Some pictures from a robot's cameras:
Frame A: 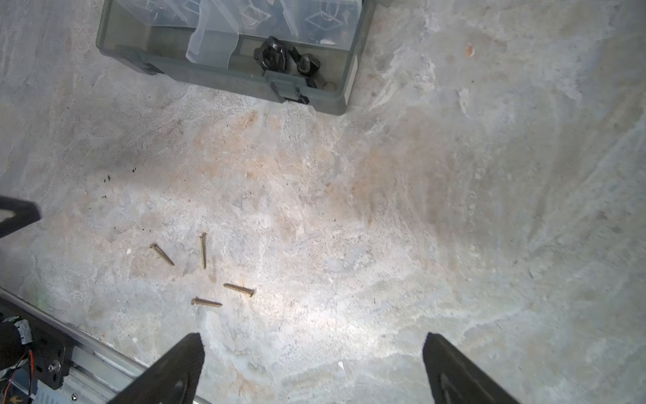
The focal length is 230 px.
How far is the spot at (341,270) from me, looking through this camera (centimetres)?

23.2

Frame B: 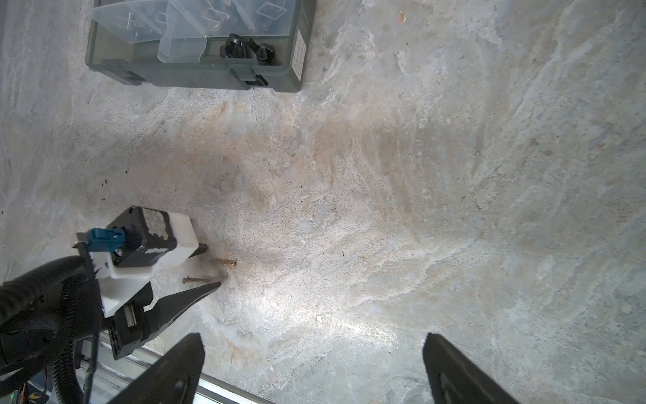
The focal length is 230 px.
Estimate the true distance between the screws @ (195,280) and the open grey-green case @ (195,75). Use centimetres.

23.4

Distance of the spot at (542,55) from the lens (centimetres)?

19.4

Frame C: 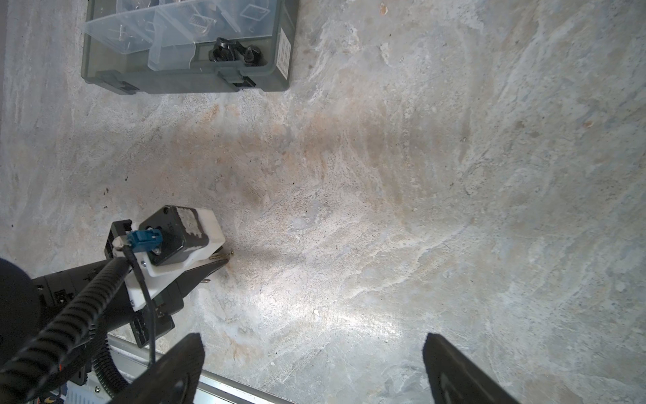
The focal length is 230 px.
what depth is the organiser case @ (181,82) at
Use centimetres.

27.5

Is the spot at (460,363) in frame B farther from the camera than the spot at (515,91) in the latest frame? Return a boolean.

False

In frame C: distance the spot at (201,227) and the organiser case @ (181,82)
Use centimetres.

19.1

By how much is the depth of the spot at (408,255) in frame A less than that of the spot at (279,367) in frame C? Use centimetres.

5.0

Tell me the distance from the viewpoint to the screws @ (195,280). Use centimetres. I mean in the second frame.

29.6

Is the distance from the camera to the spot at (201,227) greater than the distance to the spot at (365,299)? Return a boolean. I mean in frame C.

False

